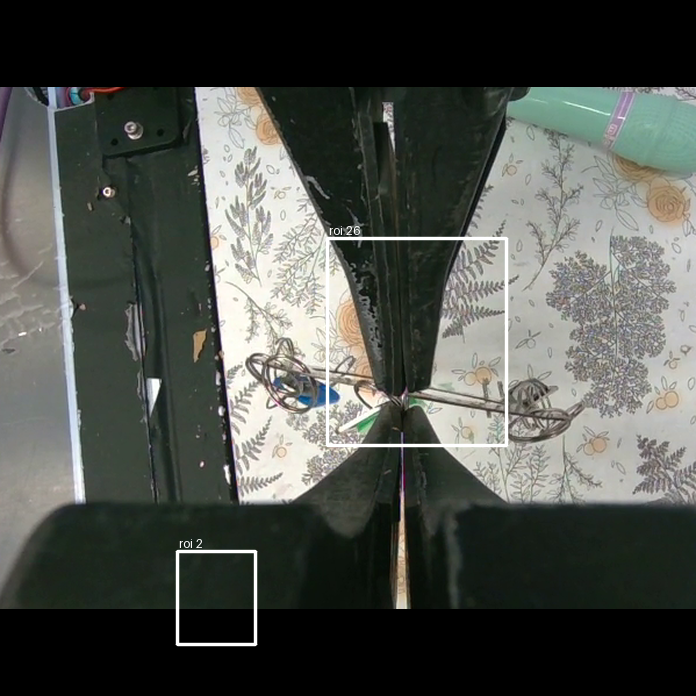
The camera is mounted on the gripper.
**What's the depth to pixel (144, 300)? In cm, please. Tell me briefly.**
Pixel (144, 300) lies at roughly 42.2 centimetres from the camera.

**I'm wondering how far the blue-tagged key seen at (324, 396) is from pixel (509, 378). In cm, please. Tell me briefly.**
The estimated distance from the blue-tagged key seen at (324, 396) to pixel (509, 378) is 13.8 centimetres.

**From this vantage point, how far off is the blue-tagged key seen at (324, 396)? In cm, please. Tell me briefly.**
The z-distance from the camera to the blue-tagged key seen at (324, 396) is 38.5 centimetres.

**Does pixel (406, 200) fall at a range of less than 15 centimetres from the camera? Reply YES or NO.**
YES.

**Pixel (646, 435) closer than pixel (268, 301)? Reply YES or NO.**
YES.

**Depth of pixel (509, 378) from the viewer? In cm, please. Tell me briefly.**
The estimated depth of pixel (509, 378) from the camera is 35.5 centimetres.

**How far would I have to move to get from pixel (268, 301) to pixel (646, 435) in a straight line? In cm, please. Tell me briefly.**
Between pixel (268, 301) and pixel (646, 435), the distance is 29.6 centimetres.

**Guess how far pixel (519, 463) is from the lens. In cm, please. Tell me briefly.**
The distance from the camera to pixel (519, 463) is 34.8 centimetres.

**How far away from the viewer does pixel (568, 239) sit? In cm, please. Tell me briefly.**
The range from the camera to pixel (568, 239) is 35.4 centimetres.

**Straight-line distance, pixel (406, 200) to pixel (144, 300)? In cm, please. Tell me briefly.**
distance from pixel (406, 200) to pixel (144, 300) is roughly 37.0 centimetres

